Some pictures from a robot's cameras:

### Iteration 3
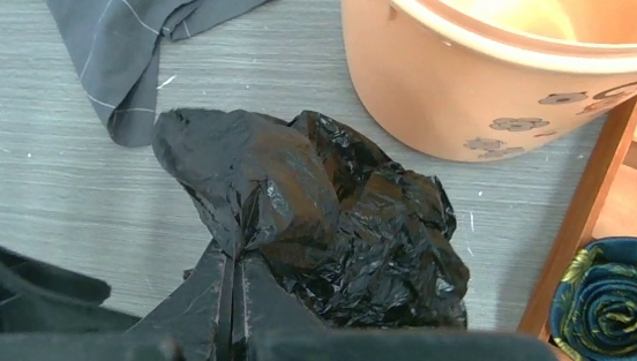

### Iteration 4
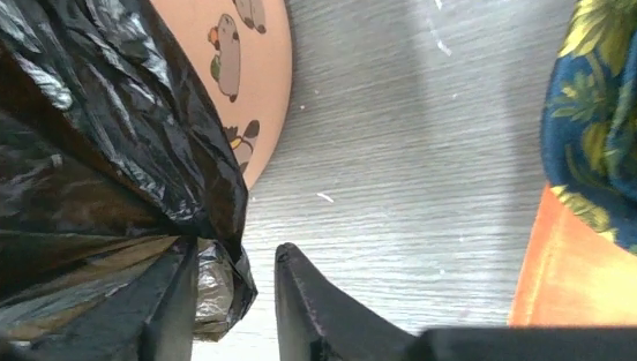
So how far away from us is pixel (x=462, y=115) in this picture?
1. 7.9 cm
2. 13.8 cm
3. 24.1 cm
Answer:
3
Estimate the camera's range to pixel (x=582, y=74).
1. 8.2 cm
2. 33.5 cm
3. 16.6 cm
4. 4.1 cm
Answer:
3
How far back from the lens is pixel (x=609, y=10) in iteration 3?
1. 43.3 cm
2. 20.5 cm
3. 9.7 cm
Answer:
1
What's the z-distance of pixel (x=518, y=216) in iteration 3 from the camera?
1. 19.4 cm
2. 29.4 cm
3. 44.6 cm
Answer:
3
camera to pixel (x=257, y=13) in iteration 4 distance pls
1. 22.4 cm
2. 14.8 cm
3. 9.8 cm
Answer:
1
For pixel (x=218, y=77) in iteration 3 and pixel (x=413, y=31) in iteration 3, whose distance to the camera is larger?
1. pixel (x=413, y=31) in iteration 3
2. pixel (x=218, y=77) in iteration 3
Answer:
2
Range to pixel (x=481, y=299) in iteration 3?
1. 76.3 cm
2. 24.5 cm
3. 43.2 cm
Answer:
3
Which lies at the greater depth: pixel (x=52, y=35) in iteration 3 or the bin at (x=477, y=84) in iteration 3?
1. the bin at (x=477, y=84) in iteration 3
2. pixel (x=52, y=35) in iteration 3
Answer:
2
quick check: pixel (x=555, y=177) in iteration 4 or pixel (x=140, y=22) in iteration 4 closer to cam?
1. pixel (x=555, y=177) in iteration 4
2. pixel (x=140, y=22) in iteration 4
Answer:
2
